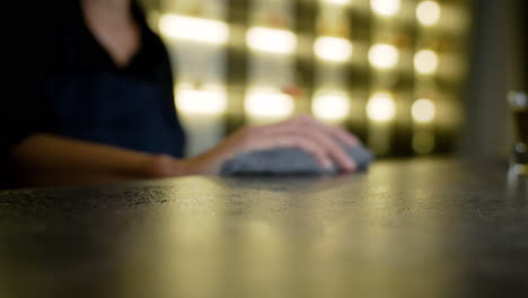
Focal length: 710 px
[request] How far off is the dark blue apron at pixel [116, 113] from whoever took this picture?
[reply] 93.5 centimetres.
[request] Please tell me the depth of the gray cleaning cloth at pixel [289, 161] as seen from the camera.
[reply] 68.7 centimetres.
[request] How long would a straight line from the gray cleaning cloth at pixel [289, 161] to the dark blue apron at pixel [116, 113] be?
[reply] 33.6 centimetres.
